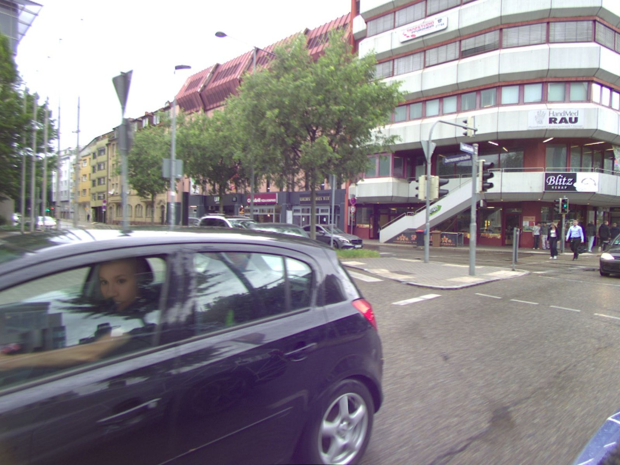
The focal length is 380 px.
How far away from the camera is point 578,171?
73.4 ft

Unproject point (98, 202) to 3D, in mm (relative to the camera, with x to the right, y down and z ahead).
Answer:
(-38847, -5254, 70832)

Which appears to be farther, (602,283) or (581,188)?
(581,188)

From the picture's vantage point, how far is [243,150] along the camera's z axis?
68.0 feet

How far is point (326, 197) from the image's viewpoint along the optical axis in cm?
3575

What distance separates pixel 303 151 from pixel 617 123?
20.2 meters

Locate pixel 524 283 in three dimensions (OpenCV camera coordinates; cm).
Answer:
(545, 124, 975)

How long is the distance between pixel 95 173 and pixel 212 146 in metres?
62.6

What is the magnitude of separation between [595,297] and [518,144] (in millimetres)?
21482

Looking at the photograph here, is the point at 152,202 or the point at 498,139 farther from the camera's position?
the point at 152,202

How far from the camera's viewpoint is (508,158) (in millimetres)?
26186

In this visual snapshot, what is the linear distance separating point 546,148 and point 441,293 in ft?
70.6

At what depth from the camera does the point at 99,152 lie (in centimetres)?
7078

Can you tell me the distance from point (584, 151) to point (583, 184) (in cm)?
419

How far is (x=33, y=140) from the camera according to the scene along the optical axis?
19898mm

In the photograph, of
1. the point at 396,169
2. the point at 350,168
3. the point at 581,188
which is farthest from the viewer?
the point at 396,169

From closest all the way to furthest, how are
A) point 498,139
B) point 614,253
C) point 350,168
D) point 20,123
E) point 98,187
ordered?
point 614,253
point 350,168
point 20,123
point 498,139
point 98,187

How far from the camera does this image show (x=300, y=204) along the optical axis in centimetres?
3854

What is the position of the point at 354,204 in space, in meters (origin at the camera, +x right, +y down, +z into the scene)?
(4.01, -2.40, 34.52)

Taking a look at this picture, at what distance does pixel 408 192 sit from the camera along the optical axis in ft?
96.3

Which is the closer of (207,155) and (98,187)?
(207,155)

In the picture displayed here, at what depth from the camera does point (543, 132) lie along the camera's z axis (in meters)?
23.1

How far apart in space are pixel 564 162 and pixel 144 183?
1116 inches
